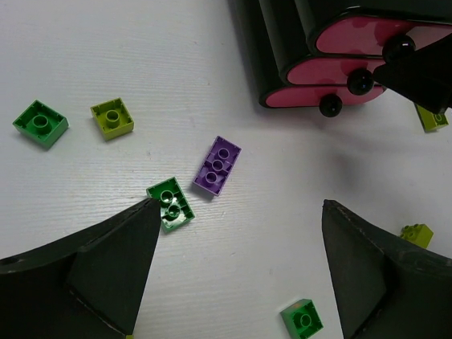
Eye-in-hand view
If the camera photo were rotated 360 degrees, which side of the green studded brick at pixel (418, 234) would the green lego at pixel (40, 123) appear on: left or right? left
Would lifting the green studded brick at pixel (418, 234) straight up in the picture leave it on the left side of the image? no
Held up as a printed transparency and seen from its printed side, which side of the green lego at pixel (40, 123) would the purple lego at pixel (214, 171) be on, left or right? right
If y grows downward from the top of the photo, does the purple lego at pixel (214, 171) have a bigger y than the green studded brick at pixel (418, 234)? no
